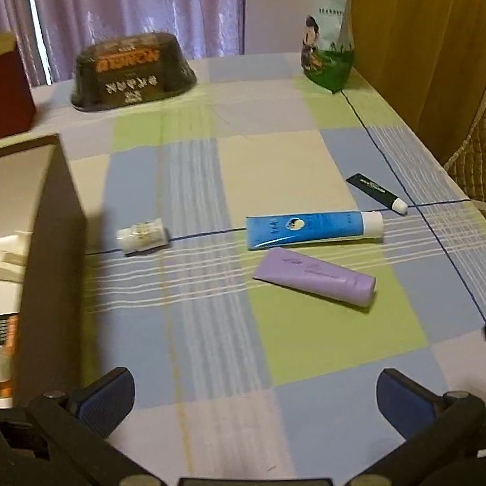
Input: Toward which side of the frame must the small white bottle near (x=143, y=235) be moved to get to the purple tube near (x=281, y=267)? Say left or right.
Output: Right
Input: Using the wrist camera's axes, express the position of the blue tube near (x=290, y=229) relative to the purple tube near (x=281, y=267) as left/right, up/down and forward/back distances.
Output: Right by 11 mm, then up by 39 mm, then forward by 30 mm
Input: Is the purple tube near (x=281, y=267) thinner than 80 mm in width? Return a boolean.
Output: True
